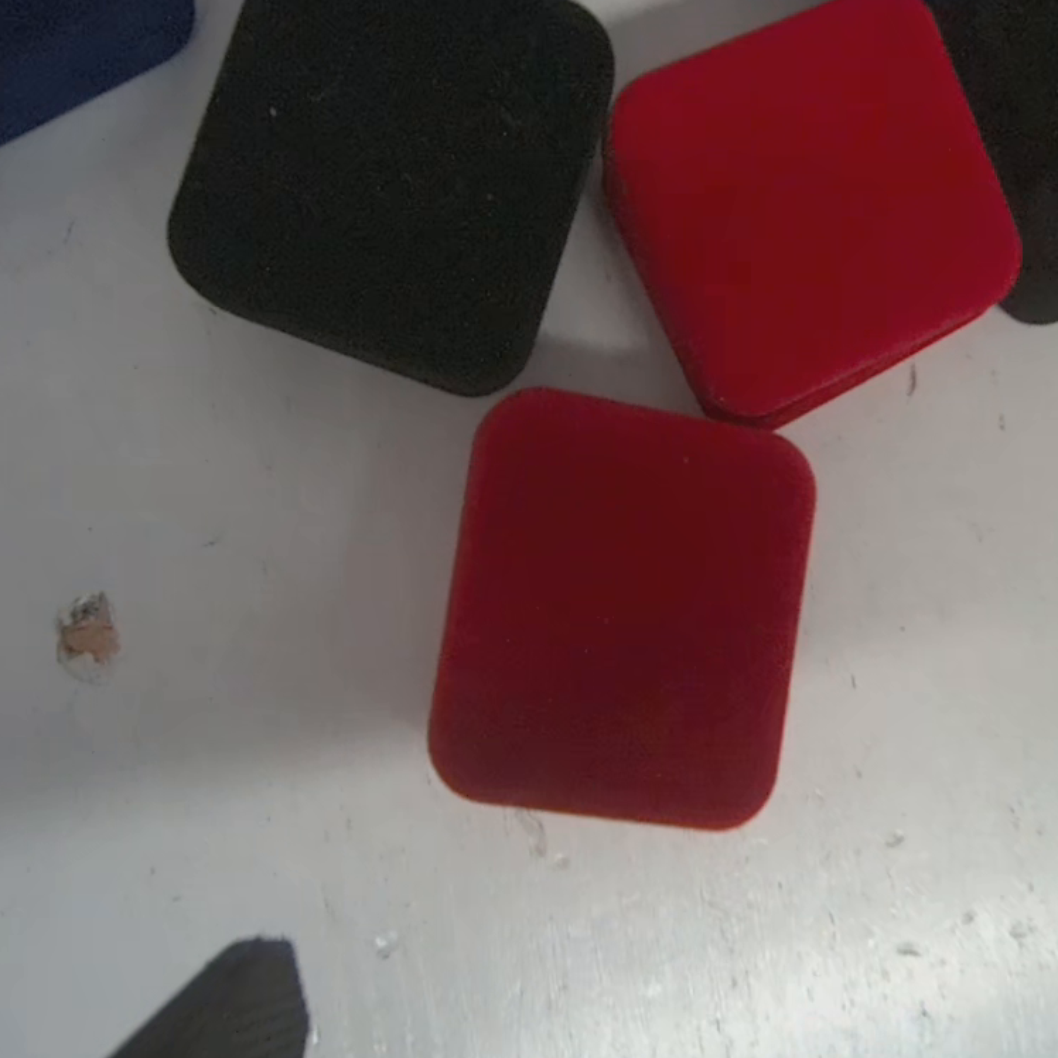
Would the red box seen at <811, 212> go between two walls 3in apart? (yes/no)
=> yes
